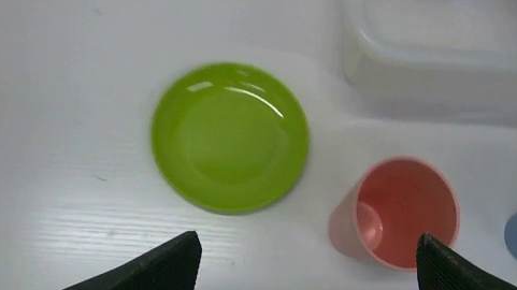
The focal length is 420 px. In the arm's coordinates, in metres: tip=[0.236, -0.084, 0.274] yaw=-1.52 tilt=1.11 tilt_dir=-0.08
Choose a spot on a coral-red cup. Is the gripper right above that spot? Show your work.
Coral-red cup: pixel (402, 199)
Where the gripper would land: (246, 266)
Gap right in the picture ≈ 0.130 m
Gap up in the picture ≈ 0.058 m
Picture right, in the arm's axes = (cos(yaw), sin(yaw)) = (cos(-1.52), sin(-1.52)) = (0.051, -0.999)
Picture up, in the arm's axes = (-sin(yaw), cos(yaw)) = (0.999, 0.051)
Move = gap right × picture right + gap up × picture up = 0.130 × (0.051, -0.999) + 0.058 × (0.999, 0.051) = (0.065, -0.127) m
New position = tip + move = (0.236, -0.084) + (0.065, -0.127) = (0.301, -0.211) m
Distance to move = √(0.065² + (-0.127)²) = 0.143 m
Lined up (within 0.02 m)? 0.143 ≥ 0.02, so no
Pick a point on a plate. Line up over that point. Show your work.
Plate: pixel (230, 139)
Where the gripper would land: (246, 266)
Gap right in the picture ≈ -0.021 m
Gap up in the picture ≈ 0.124 m
Picture right, in the arm's axes = (cos(yaw), sin(yaw)) = (cos(-1.52), sin(-1.52)) = (0.051, -0.999)
Picture up, in the arm's axes = (-sin(yaw), cos(yaw)) = (0.999, 0.051)
Move = gap right × picture right + gap up × picture up = -0.021 × (0.051, -0.999) + 0.124 × (0.999, 0.051) = (0.123, 0.027) m
New position = tip + move = (0.236, -0.084) + (0.123, 0.027) = (0.359, -0.057) m
Distance to move = √(0.123² + 0.027²) = 0.126 m
Lined up to begin with (within 0.02 m)? 0.126 ≥ 0.02, so no
